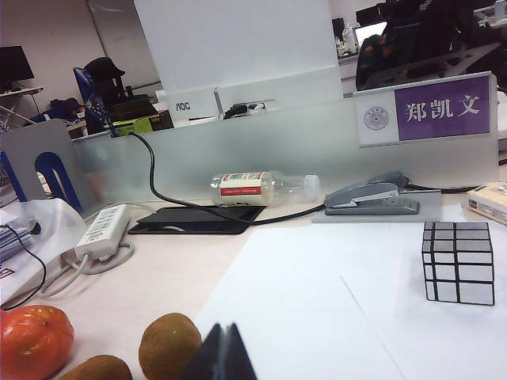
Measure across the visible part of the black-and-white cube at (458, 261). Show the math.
True span ~ 7.7 cm
Opposite edges: (458, 222), (458, 302)
Apparent span = 302 - 222 = 80 px
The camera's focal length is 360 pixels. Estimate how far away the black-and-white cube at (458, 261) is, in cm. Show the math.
Distance = focal length * true span / apparent span = 360 * 7.7 / 80 = 34.6 cm
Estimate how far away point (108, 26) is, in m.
4.828
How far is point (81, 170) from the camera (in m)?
0.906
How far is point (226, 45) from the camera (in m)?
0.808
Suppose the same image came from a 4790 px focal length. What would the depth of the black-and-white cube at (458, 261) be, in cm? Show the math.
Distance = focal length * true span / apparent span = 4790 * 7.7 / 80 = 461.0 cm
